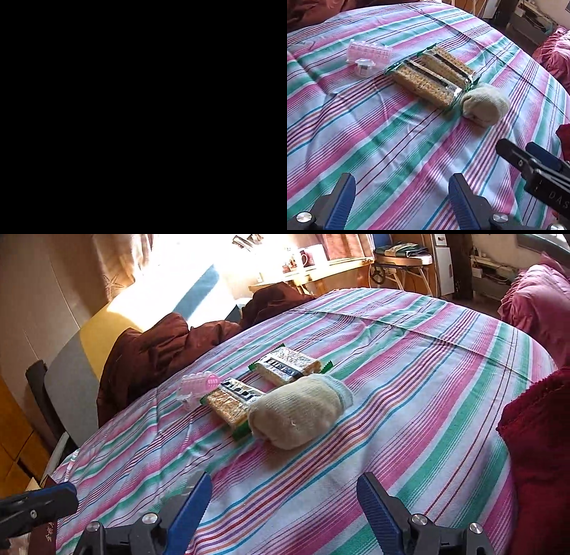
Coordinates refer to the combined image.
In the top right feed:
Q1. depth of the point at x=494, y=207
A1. Relative to the camera, the point at x=494, y=207 sits at a depth of 0.197 m.

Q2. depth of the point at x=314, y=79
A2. Relative to the camera, the point at x=314, y=79 sits at a depth of 0.251 m.

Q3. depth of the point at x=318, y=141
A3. Relative to the camera, the point at x=318, y=141 sits at a depth of 0.196 m.

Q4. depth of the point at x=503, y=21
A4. Relative to the camera, the point at x=503, y=21 sits at a depth of 2.355 m.

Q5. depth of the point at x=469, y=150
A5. Relative to the camera, the point at x=469, y=150 sits at a depth of 0.252 m.

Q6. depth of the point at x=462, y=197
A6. Relative to the camera, the point at x=462, y=197 sits at a depth of 0.097 m.

